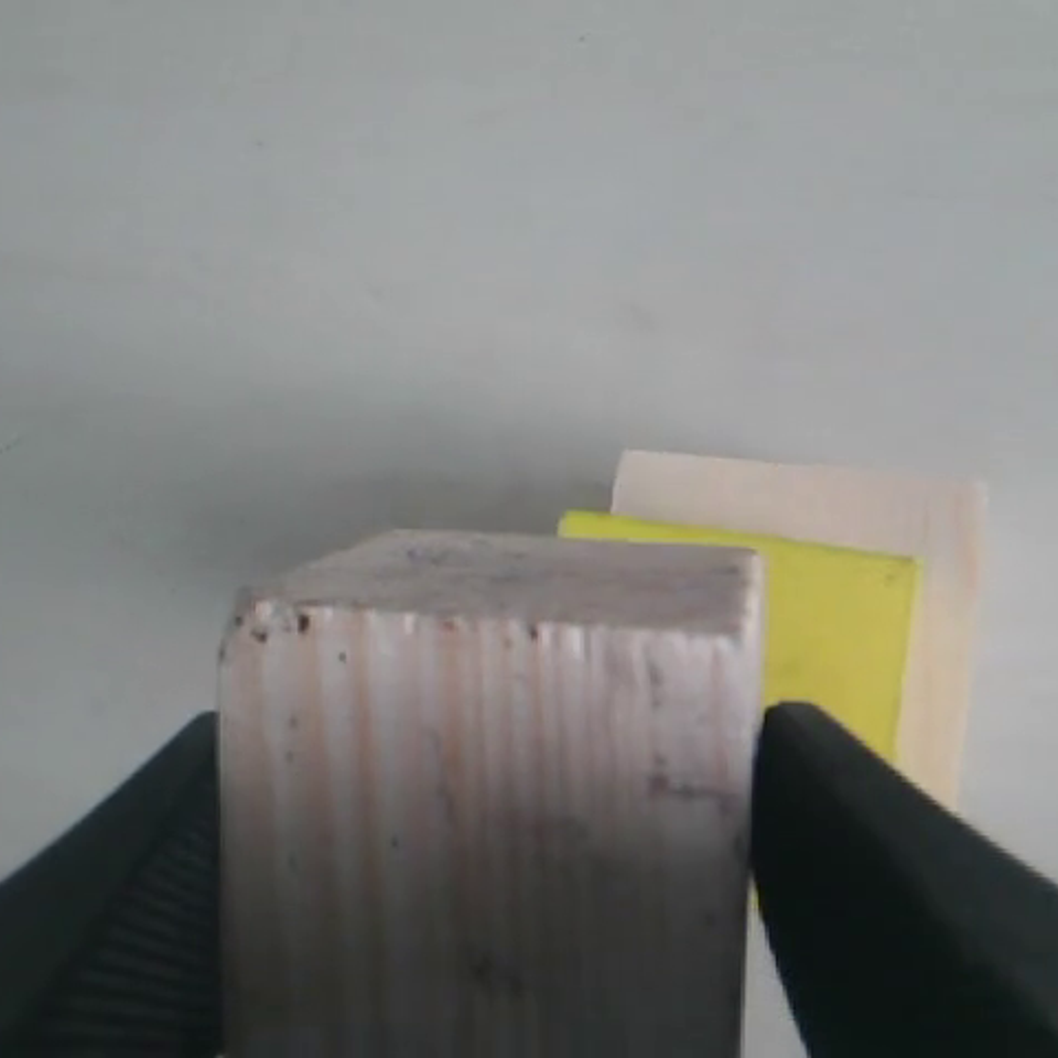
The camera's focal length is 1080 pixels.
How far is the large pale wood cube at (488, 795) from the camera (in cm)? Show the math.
Physical size ≈ 4.8 cm
Opposite edges: (223, 795), (748, 795)
Apparent size = 748 − 223 = 525 px
Depth = focal length × physical size / apparent size = 1080 × 4.8 / 525 = 9.9 cm
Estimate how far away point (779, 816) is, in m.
0.109
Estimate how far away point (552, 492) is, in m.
0.349
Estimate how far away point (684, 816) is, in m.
0.096
